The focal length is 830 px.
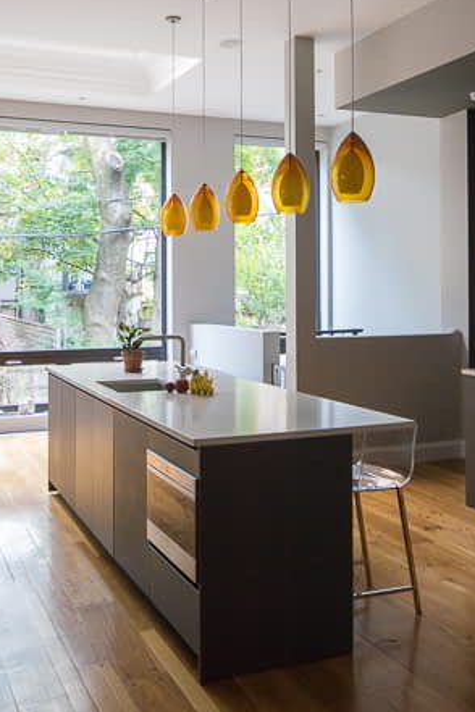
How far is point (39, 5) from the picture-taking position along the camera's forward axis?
494 cm

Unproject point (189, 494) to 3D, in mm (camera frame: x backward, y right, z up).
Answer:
(-2744, -156, -450)

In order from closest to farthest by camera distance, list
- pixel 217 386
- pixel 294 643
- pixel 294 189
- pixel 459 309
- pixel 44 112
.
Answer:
pixel 294 643, pixel 294 189, pixel 217 386, pixel 459 309, pixel 44 112

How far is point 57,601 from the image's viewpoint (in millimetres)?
3444

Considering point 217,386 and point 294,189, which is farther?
point 217,386

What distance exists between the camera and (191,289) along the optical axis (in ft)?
26.5

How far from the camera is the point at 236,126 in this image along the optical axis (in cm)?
822

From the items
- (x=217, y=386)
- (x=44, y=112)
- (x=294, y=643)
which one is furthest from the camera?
(x=44, y=112)

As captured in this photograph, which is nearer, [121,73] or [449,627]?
[449,627]

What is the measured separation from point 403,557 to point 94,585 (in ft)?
4.65

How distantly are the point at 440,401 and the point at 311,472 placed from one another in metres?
3.53

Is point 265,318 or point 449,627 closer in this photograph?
point 449,627

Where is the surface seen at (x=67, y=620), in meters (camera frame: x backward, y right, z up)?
(-3.25, -0.65, -1.01)

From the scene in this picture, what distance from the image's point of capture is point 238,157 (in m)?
8.30

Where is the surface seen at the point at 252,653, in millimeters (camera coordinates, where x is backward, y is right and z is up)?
(-2802, 50, -972)

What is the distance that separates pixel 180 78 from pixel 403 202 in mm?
2415

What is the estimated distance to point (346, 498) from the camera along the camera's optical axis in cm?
289

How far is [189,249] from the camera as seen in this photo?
8.01 m

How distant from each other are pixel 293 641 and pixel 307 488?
1.69 ft

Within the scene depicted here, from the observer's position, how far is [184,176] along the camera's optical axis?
7965 millimetres

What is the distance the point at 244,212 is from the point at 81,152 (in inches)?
171

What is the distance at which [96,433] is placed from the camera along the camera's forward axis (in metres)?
4.01

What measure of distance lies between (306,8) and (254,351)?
2.57m
